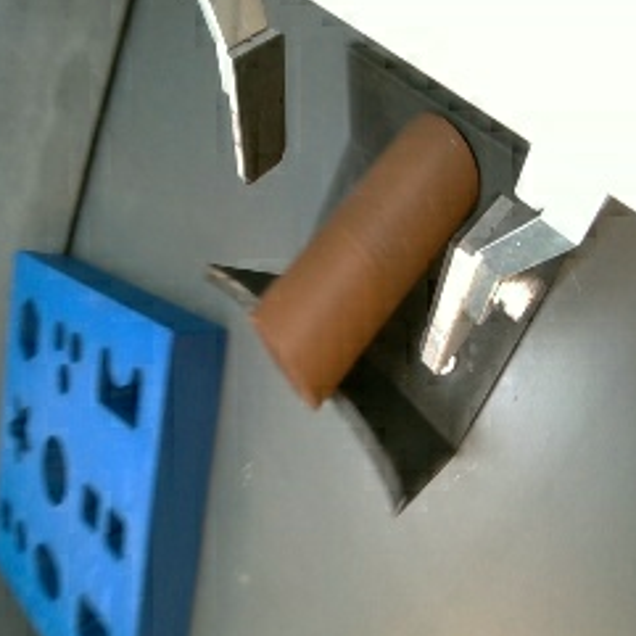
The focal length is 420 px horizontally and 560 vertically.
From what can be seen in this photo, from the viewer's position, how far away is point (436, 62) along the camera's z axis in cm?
7.7

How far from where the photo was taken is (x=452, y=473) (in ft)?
0.684

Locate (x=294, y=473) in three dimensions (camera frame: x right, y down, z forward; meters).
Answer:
(-0.015, 0.074, 0.261)

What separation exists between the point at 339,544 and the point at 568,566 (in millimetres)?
118

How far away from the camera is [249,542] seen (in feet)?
0.924

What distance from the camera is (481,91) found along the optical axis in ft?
0.238

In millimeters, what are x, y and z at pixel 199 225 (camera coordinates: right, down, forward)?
(-89, -52, 310)

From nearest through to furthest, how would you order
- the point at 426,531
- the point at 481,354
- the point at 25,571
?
the point at 481,354 < the point at 426,531 < the point at 25,571

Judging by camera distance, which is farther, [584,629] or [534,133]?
[584,629]

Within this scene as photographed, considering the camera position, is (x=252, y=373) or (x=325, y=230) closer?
(x=325, y=230)

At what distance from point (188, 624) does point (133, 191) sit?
10.60 inches

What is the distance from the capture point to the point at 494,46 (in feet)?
0.222

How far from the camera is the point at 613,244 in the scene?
0.173m

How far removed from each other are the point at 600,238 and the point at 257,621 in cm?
26.2

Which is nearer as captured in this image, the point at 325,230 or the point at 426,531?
the point at 325,230

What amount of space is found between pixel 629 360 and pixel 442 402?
0.078 meters

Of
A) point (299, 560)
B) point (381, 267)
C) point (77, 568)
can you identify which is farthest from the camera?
point (77, 568)

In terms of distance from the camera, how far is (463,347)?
0.199m

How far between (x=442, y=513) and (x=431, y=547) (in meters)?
0.015

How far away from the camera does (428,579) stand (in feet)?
0.703

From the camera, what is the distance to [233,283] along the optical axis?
0.199m

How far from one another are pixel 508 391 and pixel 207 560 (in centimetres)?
23.1

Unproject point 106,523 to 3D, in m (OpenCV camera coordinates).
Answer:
(-0.150, 0.110, 0.289)
